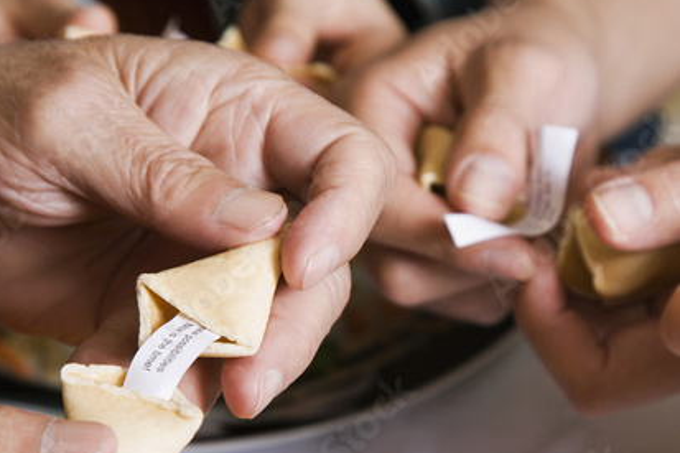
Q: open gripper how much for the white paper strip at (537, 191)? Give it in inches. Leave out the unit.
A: 0.5
